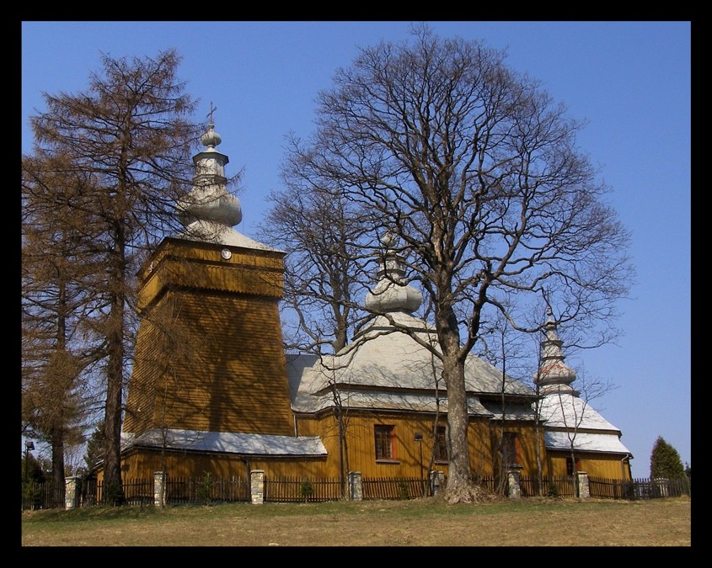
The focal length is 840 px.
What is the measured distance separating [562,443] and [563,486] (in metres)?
4.20

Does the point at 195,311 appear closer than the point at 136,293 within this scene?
No

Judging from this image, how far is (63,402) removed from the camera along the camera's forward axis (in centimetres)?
2172

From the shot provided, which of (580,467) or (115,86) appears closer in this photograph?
(115,86)

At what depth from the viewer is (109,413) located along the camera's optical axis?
22844 mm

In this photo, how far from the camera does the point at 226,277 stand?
30.9 m

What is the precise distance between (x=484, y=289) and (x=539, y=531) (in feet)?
31.4

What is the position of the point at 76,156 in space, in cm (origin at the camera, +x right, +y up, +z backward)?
(-757, 344, -2266)

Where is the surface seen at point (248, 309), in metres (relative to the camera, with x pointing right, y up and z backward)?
(-4.02, -0.94, -31.17)

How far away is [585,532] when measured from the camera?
13.8 m

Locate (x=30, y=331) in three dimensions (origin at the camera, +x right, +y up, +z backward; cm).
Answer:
(-861, -125, -2216)

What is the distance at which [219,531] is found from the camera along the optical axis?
14.7 metres

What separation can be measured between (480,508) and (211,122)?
19550mm

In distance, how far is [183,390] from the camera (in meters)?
28.2

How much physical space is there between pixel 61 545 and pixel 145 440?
45.8 feet

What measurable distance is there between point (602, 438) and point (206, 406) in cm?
2100

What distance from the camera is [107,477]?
74.8 feet

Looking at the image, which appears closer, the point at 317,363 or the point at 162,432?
the point at 162,432

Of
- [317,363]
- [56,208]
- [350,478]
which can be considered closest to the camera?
[56,208]

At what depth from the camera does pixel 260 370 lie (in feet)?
99.3

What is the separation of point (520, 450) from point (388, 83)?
16538 mm

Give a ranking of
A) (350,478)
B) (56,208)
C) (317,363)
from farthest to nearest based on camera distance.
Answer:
(317,363), (350,478), (56,208)

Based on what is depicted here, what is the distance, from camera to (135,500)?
2494cm
